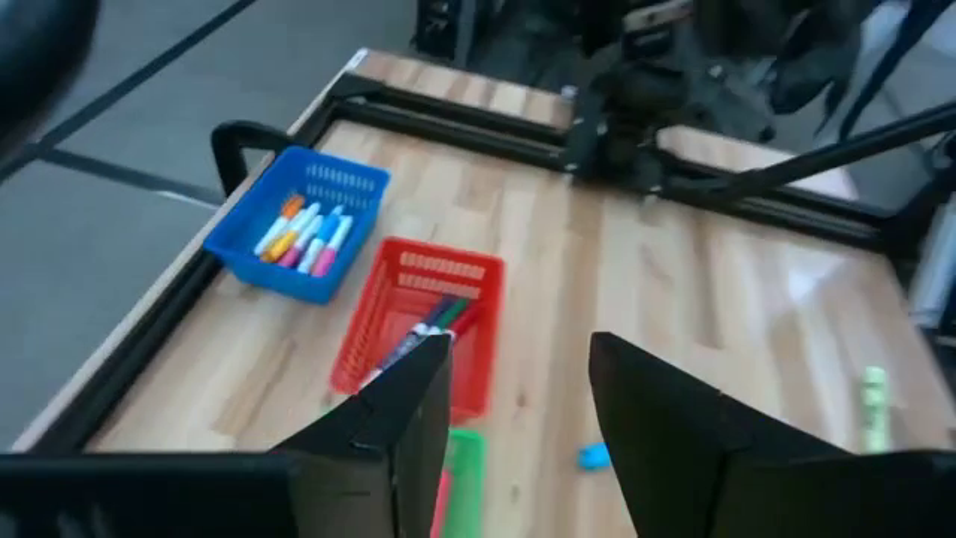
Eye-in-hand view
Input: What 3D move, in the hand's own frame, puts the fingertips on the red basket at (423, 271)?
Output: 2.6 inches left / 3.8 inches down / 13.0 inches forward.
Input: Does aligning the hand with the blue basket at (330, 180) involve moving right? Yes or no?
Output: No.
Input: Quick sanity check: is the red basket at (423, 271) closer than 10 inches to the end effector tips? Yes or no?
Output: No.
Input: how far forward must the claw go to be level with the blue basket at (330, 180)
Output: 16.3 inches.
